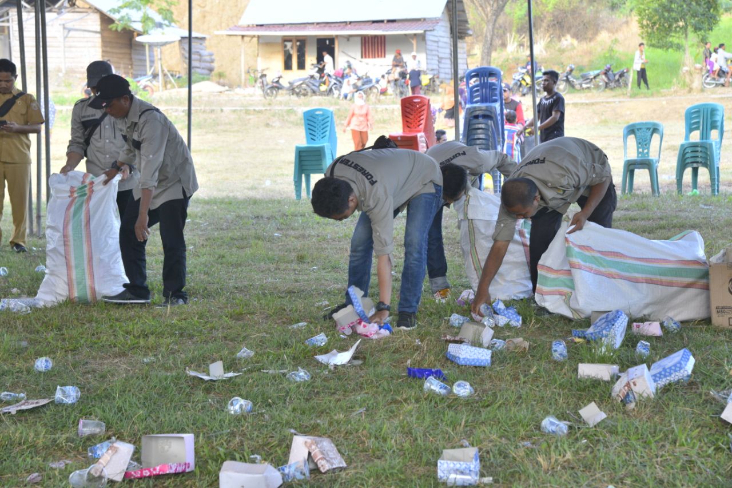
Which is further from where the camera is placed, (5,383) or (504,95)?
(504,95)

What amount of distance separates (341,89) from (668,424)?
48268mm

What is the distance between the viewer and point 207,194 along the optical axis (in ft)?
79.3

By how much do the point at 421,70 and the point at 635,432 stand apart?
4761 cm

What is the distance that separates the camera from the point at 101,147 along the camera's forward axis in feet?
35.0

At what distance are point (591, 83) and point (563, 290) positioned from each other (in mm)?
42365

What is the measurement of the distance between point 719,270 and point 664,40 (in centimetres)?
4527

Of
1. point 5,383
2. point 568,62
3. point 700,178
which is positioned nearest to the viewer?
point 5,383

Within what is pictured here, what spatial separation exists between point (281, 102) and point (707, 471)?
154 feet

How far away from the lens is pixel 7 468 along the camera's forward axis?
562 cm

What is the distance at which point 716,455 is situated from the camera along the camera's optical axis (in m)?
5.45

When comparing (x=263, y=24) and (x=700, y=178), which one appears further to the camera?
(x=263, y=24)

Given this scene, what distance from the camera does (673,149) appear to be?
32.9 meters

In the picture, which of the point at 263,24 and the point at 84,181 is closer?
the point at 84,181

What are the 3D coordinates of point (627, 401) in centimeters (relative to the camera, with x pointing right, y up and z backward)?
(106, -64, -638)

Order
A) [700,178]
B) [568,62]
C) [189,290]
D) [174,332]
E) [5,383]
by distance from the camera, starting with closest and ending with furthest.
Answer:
1. [5,383]
2. [174,332]
3. [189,290]
4. [700,178]
5. [568,62]

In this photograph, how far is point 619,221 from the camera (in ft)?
52.6

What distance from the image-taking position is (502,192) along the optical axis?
8.51 m

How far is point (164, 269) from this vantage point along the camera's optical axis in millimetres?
10437

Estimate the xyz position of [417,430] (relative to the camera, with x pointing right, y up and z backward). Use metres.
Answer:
(0.20, -0.71, -6.04)

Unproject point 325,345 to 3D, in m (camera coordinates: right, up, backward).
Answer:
(-0.22, -0.54, -8.30)

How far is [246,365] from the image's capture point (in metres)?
7.80

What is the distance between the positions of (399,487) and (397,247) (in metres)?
9.35
